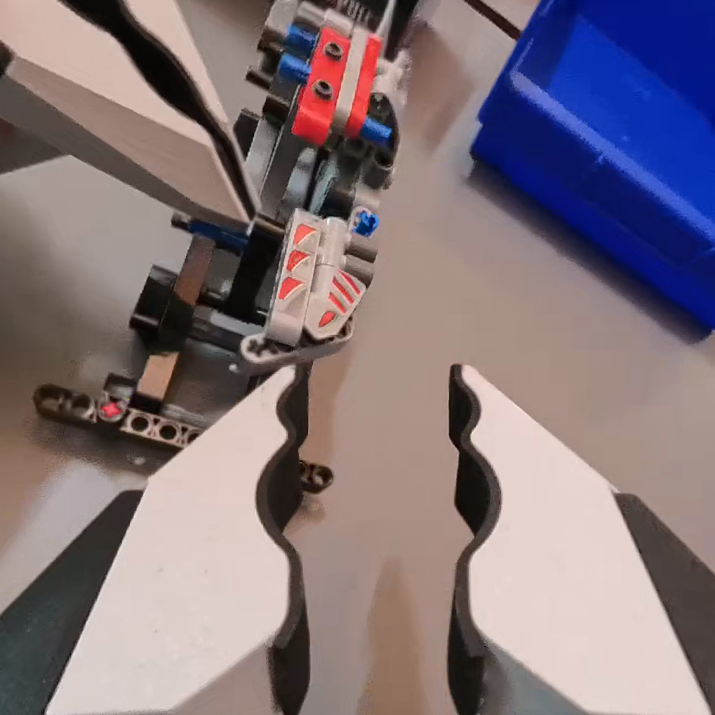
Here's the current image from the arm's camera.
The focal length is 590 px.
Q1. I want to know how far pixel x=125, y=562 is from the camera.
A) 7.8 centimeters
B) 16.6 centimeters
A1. A) 7.8 centimeters

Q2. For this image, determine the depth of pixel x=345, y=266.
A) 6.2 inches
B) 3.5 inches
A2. A) 6.2 inches

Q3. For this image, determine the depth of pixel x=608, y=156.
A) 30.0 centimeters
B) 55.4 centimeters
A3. A) 30.0 centimeters

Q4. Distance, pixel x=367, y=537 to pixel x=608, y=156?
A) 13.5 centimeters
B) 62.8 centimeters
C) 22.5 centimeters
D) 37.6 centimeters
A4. C) 22.5 centimeters

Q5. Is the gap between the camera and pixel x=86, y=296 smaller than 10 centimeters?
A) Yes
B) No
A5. B) No

